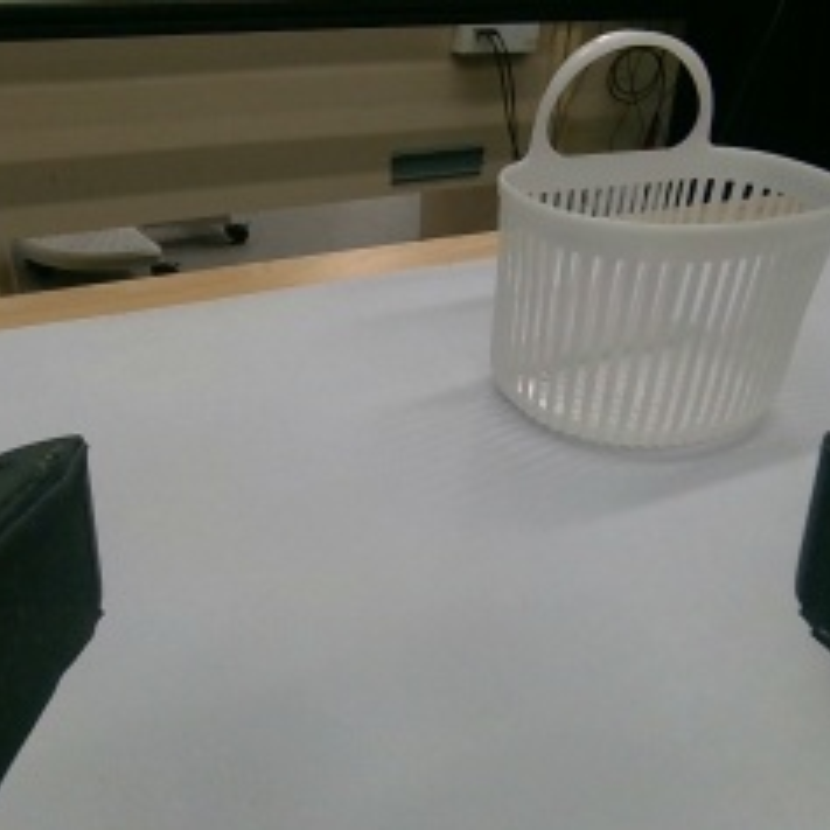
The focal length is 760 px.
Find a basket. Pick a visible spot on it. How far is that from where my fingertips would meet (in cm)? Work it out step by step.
Where the fingertips would meet: at (430, 470), depth: about 11.4 cm
Basket: at (667, 243), depth: about 24.7 cm
Forward = object depth - fingertip depth = 24.7 - 11.4 = 13.3 cm
Right of the fingertips: about 8.8 cm
Down from the fingertips: about -6.5 cm
Total distance = sqrt(forward^2 + right^2 + down^2) = sqrt(13.3^2 + 8.8^2 + (-6.5)^2) = 17.2 cm
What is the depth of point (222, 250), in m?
2.089
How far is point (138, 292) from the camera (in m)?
0.476
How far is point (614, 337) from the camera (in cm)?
27.0
